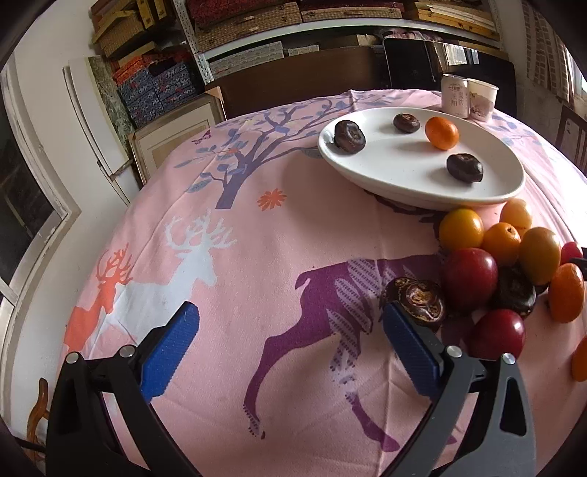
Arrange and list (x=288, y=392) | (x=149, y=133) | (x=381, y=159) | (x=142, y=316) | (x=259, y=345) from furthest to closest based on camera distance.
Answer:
1. (x=149, y=133)
2. (x=381, y=159)
3. (x=142, y=316)
4. (x=259, y=345)
5. (x=288, y=392)

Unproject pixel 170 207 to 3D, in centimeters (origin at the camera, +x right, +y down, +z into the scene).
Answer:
(-16.8, -4.7, 28.2)

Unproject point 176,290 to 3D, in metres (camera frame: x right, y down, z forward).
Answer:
(-0.103, 0.044, 0.182)

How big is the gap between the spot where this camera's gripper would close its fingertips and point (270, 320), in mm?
28

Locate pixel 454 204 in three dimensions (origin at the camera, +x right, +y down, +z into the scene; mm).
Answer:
(120, -27, 132)

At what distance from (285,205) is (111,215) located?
1246 millimetres

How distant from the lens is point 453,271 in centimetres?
10.5

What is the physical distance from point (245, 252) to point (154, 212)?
7.36 inches

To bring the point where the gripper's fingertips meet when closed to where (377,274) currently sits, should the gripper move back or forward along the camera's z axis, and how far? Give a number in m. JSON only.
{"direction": "forward", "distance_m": 0.021}

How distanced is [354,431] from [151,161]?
4.757 feet

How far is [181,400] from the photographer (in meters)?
0.114

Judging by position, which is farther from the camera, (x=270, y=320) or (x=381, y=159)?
(x=381, y=159)

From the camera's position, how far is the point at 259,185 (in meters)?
0.267

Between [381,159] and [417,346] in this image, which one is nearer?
[417,346]

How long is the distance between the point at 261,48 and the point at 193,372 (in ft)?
4.223

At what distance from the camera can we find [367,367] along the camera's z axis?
0.110 m

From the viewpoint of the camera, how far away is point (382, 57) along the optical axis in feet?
2.517

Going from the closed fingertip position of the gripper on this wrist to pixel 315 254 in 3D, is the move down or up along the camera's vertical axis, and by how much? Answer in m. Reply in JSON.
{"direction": "up", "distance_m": 0.024}

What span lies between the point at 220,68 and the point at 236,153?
38.19 inches

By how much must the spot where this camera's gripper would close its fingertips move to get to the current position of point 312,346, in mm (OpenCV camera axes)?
(13, 30, -2)

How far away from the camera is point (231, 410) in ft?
0.351

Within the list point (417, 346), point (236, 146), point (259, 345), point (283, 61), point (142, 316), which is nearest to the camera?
point (417, 346)

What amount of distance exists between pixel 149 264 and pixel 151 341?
0.171 metres

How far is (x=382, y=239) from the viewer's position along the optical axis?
16.9 cm

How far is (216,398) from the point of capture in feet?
0.372

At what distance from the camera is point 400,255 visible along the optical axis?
0.512ft
